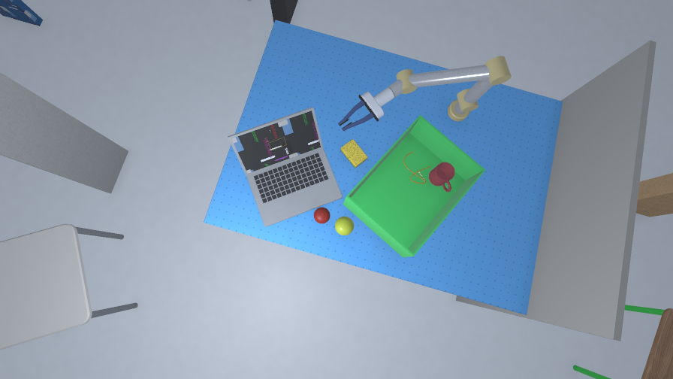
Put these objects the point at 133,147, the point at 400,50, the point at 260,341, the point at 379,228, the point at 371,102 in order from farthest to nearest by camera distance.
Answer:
the point at 400,50
the point at 133,147
the point at 260,341
the point at 371,102
the point at 379,228

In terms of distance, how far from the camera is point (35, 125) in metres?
1.522

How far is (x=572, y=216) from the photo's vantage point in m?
1.320

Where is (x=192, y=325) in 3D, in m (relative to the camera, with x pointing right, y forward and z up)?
(-0.766, 2.049, -0.726)

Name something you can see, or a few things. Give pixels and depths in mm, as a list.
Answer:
- mug (444, 174): 1508 mm
- sponge (354, 153): 1479 mm
- laptop (286, 166): 1476 mm

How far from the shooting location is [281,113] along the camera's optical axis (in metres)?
1.530

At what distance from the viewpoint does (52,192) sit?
7.051 ft

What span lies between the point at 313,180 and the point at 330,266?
0.822 meters

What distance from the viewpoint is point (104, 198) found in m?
2.157

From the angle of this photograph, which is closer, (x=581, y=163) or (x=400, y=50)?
(x=581, y=163)

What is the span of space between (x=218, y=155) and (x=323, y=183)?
1010 mm

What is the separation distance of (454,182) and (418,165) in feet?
0.511

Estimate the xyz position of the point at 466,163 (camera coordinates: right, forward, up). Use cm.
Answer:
(47.2, 140.0, 9.4)

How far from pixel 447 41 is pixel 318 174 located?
5.034 feet

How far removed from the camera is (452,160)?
1.458 m

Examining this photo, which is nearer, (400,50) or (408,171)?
(408,171)

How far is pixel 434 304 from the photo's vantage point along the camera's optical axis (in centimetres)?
213.5

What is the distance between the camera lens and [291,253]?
2149mm
